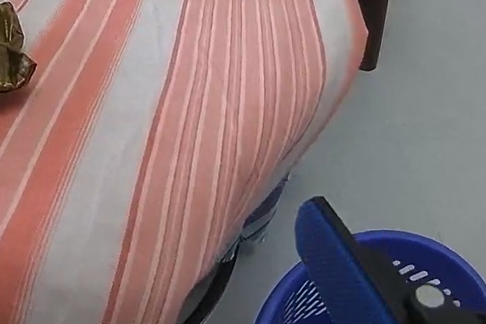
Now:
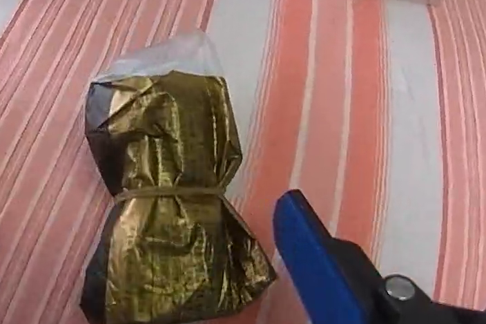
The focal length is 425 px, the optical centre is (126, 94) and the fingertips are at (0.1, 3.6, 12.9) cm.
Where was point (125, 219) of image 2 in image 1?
out of view
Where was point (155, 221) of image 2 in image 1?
out of view
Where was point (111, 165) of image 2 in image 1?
out of view
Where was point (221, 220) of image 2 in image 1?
[6, 51]
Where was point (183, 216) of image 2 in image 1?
out of view
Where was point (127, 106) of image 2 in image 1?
out of view
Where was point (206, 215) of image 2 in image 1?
out of view
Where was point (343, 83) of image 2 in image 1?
[103, 15]
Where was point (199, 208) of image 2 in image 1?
out of view
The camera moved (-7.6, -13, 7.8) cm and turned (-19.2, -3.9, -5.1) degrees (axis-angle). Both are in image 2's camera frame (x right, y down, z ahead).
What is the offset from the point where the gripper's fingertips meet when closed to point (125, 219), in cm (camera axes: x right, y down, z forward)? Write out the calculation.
Same point in image 1: out of view, so can't triangulate
Depth by eye ≈ 11.1 cm
Right of the camera = (x - centre x) · depth / focal length = (125 - 126) · 11.1 / 425 = 0.0 cm
Down from the camera = (y - centre y) · depth / focal length = (219 - 94) · 11.1 / 425 = 3.3 cm
From the fingertips = (right, down, depth) - fingertips = (0.0, 3.3, 11.1) - (0.1, 3.6, 12.9) = (-0.1, -0.3, -1.8) cm
Between the fingers? yes
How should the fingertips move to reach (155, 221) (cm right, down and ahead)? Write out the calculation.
Same point in image 1: out of view, so can't triangulate
Depth by eye ≈ 10.9 cm
Right of the camera ≈ 0.8 cm
Down from the camera ≈ 3.4 cm
From the fingertips = (right, down, depth) - fingertips = (0.8, 3.4, 10.9) - (0.1, 3.6, 12.9) = (0.7, -0.2, -2.0) cm
Between the fingers? yes
